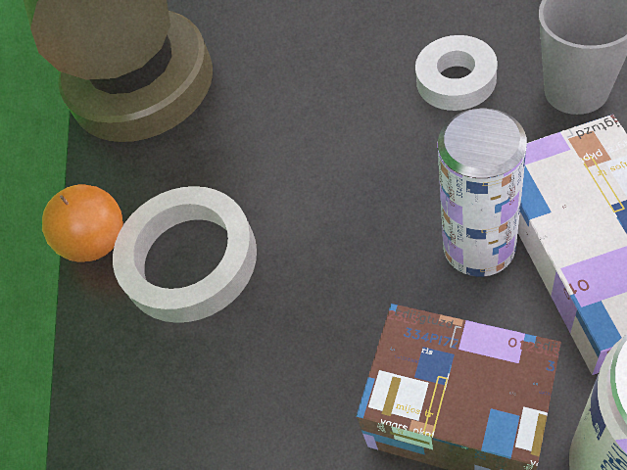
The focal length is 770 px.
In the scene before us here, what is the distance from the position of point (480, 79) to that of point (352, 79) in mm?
115

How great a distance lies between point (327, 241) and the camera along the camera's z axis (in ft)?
1.98

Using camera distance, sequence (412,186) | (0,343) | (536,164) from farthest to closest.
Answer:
(0,343), (412,186), (536,164)

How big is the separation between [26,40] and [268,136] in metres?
0.38

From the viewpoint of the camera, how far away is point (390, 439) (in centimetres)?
47.9

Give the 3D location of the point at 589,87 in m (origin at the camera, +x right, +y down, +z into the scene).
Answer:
(0.212, -0.113, 0.591)

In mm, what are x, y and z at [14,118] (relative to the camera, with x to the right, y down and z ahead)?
(-311, -121, 802)

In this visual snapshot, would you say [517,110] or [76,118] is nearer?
[517,110]

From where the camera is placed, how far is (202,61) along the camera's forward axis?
68.6 centimetres

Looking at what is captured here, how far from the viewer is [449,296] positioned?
0.56m

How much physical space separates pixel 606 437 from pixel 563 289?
15.4 cm

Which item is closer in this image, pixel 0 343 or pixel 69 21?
pixel 69 21

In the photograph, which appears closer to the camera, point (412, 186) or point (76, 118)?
point (412, 186)

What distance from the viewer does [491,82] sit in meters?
0.64

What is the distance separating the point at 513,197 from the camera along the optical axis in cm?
48.6

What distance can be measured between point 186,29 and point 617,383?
503mm

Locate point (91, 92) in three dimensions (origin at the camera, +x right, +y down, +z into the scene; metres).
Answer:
(-0.197, -0.127, 0.685)

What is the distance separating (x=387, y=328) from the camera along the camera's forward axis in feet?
1.59

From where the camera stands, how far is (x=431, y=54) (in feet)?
2.17

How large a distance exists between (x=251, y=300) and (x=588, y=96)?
1.006 feet

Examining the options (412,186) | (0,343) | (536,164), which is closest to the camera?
(536,164)

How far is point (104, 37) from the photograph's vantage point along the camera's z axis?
23.66 inches

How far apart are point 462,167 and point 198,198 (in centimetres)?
24.1
